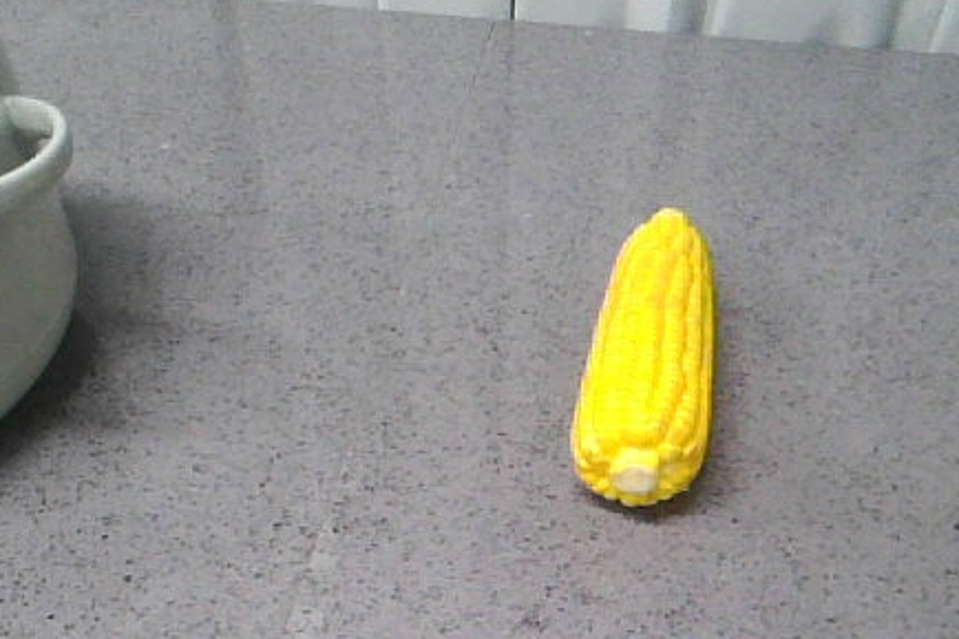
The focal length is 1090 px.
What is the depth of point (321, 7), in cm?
73.6
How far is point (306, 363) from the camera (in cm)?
47.7
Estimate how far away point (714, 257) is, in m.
0.538
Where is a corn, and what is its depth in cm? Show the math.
Position in the image: (641, 427)
Edges: (592, 345), (711, 369)
Span in pixels = √((711 − 592)² + (369 − 345)²) = 121 px
True span ≈ 4.7 cm
Depth = focal length × true span / span in pixels = 1090 × 4.7 / 121 = 42.3 cm
